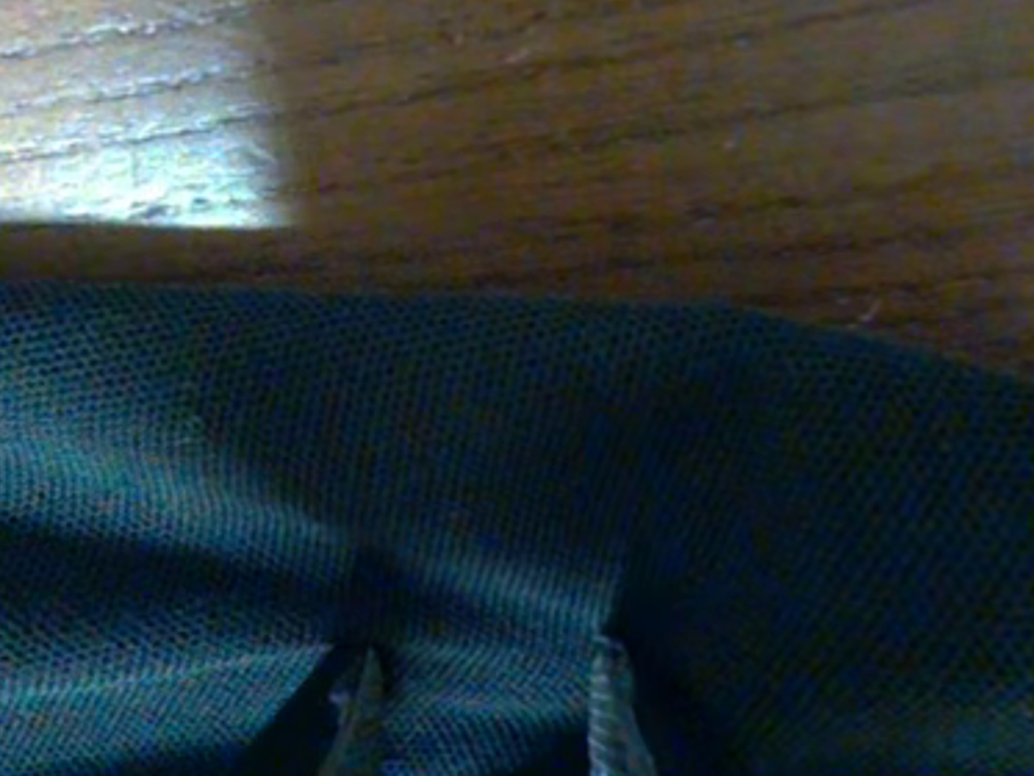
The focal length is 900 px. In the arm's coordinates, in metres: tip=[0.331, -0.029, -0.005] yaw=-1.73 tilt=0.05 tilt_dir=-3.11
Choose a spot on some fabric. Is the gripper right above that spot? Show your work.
Fabric: pixel (18, 516)
Going straight down, the gripper lands at: (486, 705)
Gap right in the image ≈ -0.045 m
Gap up in the image ≈ 0.023 m
Image right, in the arm's axes = (cos(yaw), sin(yaw)) = (cos(-1.73), sin(-1.73)) = (-0.159, -0.987)
Image up, in the arm's axes = (-sin(yaw), cos(yaw)) = (0.987, -0.159)
Move = gap right × image right + gap up × image up = -0.045 × (-0.159, -0.987) + 0.023 × (0.987, -0.159) = (0.030, 0.041) m
New position = tip + move = (0.331, -0.029) + (0.030, 0.041) = (0.361, 0.012) m
Length of the move = √(0.030² + 0.041²) = 0.051 m
Lined up (within 0.02 m)? 0.051 ≥ 0.02, so no
